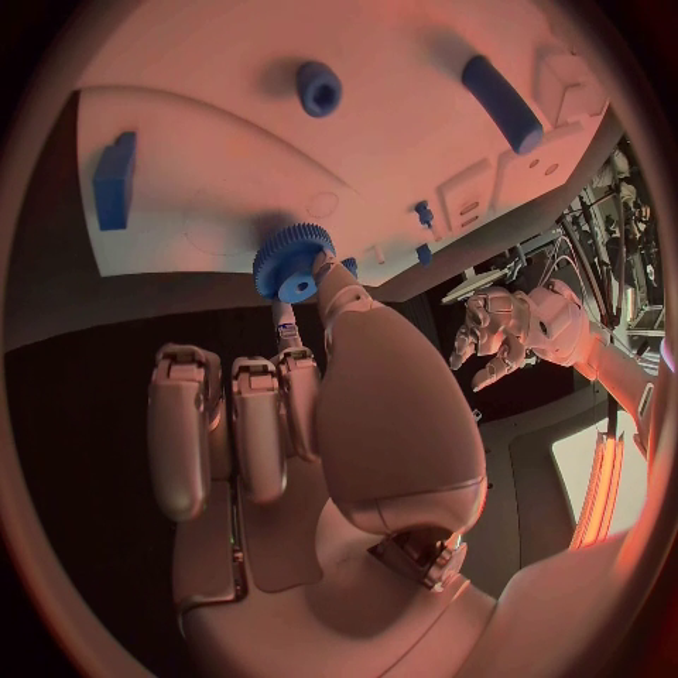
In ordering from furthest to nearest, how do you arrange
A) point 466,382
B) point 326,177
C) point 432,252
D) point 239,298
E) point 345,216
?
point 466,382, point 432,252, point 239,298, point 345,216, point 326,177

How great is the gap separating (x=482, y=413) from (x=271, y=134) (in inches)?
135.83

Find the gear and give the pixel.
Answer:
(293, 262)

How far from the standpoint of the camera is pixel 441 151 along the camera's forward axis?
0.096 m

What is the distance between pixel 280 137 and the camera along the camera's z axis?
66 millimetres

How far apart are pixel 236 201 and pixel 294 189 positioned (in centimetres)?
3.4

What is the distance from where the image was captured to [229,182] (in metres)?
0.076

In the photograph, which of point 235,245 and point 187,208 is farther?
point 235,245

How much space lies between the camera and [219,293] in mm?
181

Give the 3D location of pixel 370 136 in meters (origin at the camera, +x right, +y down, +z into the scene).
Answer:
(0.020, -0.087, 0.079)

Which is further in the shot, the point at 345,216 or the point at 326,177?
the point at 345,216

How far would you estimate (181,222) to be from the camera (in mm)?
81

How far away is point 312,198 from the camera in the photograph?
0.110 metres

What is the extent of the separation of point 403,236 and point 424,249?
2.81 inches

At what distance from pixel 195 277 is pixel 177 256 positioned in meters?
0.044

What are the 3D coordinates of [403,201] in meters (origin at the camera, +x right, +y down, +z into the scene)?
(0.059, -0.094, 0.140)

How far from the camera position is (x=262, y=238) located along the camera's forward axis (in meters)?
0.126

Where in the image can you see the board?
[212,143]

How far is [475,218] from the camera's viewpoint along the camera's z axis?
19.4 cm
